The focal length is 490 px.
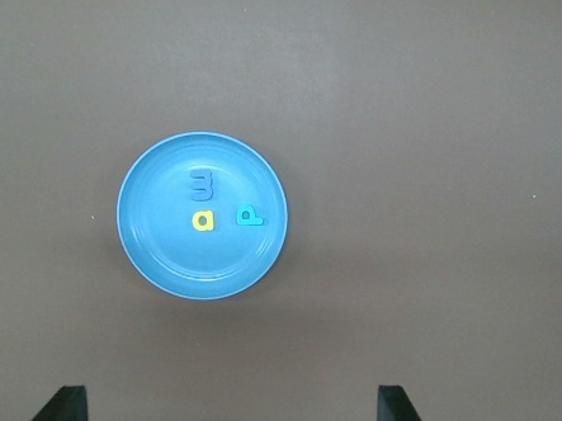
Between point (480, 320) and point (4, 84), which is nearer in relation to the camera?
point (4, 84)

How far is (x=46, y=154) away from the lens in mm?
573

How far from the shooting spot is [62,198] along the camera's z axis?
58.1 centimetres

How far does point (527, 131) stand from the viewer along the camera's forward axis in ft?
1.966

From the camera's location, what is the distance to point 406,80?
583 millimetres

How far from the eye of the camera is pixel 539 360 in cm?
64.2

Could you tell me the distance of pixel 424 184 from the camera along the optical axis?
60.2 cm

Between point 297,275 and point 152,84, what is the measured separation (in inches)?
11.29

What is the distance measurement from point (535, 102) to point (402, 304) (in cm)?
29.3

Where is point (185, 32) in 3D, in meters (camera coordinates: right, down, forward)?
(-0.110, -0.206, 0.562)

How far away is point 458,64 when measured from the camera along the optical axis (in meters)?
0.584

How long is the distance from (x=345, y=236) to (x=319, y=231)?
0.110ft

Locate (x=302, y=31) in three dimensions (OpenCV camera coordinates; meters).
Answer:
(0.025, -0.208, 0.569)

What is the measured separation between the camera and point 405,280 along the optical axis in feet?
2.024

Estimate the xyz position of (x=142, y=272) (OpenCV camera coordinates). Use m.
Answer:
(-0.162, 0.072, 0.572)

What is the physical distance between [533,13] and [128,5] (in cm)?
47.0

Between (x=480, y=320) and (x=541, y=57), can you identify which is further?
(x=480, y=320)

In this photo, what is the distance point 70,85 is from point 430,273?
48.9cm

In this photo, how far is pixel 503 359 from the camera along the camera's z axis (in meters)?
0.639

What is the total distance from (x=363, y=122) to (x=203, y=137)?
189mm
